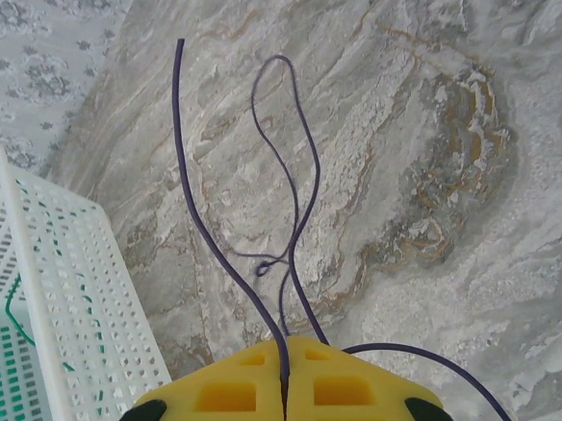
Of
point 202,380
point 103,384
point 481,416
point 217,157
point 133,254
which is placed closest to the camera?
point 202,380

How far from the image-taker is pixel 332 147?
0.774ft

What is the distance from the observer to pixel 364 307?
21.0cm

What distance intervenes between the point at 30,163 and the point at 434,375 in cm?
53.6

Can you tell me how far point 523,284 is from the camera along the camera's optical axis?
0.167m

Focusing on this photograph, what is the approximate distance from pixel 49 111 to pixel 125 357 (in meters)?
0.355

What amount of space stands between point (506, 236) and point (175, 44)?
318mm

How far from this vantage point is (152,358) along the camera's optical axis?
0.290 metres

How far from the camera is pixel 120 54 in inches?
16.22

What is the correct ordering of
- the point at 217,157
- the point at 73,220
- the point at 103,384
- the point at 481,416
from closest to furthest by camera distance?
the point at 481,416, the point at 103,384, the point at 217,157, the point at 73,220

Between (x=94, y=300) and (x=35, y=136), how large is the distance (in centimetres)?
31.5

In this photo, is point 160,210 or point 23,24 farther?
point 23,24

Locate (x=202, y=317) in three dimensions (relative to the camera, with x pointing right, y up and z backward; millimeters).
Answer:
(-60, -82, -286)

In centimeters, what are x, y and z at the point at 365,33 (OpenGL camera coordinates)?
(5.2, 10.9, -23.2)

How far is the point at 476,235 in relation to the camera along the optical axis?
0.181 meters

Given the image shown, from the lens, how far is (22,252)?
243mm

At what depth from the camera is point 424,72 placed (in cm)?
20.6

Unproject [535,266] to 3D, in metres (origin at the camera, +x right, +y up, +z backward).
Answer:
(0.113, -0.025, -0.165)

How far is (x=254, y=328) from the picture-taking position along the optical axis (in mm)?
255

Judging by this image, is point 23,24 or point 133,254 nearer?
point 133,254

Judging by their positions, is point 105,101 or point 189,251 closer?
point 189,251

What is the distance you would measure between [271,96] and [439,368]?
0.202 metres

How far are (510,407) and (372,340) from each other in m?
0.068
